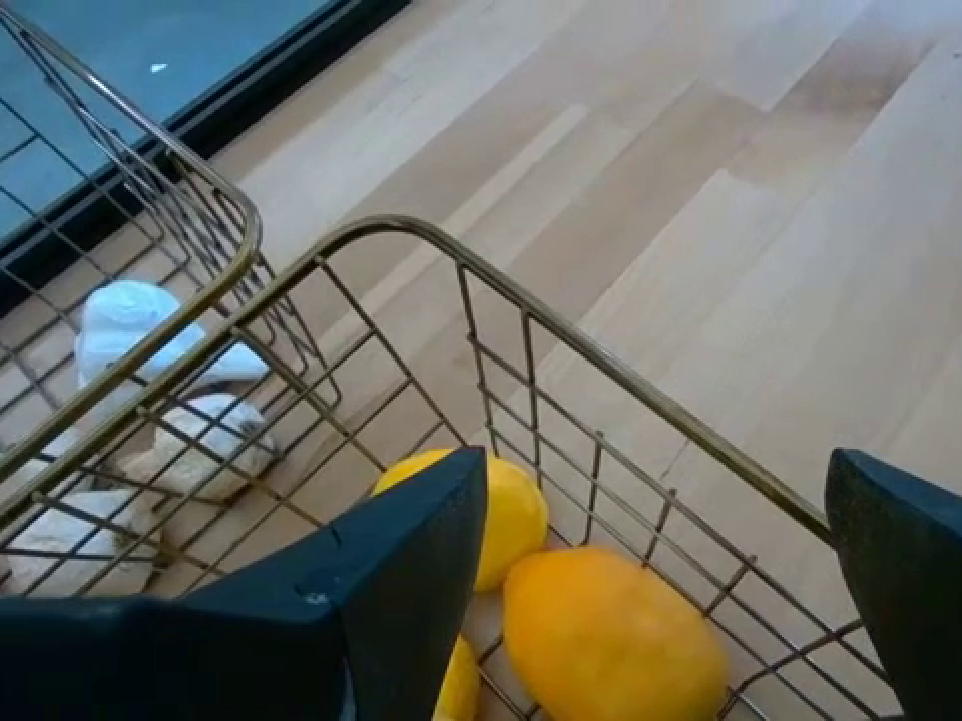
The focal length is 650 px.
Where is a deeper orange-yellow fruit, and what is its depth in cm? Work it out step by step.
Position in the image: (616, 651)
Opposite edges: (504, 633), (714, 633)
Apparent size = 714 - 504 = 210 px
Actual size ~ 6.8 cm
Depth = focal length * actual size / apparent size = 650 * 6.8 / 210 = 21.0 cm
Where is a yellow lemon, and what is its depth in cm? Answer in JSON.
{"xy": [518, 517], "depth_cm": 22.4}
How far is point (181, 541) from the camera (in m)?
0.275
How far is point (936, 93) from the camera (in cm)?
35.6
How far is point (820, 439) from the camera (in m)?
0.275
